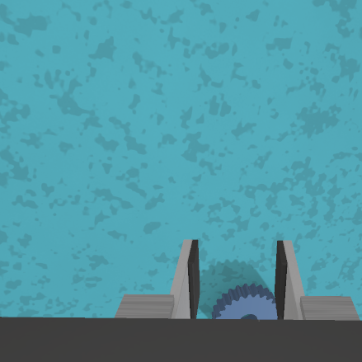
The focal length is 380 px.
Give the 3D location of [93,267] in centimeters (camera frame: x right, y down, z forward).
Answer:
(-4.4, 4.5, 20.4)

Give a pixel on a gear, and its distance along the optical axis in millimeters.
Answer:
(246, 303), 212 millimeters

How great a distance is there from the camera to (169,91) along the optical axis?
17.0cm

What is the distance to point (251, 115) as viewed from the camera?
0.177m

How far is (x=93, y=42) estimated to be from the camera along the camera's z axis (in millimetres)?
159

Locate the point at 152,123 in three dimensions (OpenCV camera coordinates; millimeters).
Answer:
(-12, -26, 175)

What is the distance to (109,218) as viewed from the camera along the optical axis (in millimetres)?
193

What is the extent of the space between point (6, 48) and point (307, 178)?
14.7 centimetres

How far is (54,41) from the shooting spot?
15.8 centimetres

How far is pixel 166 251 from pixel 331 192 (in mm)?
95

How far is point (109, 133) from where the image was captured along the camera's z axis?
175 millimetres

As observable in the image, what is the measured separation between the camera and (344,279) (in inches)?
8.91

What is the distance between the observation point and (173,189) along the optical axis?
0.190 m
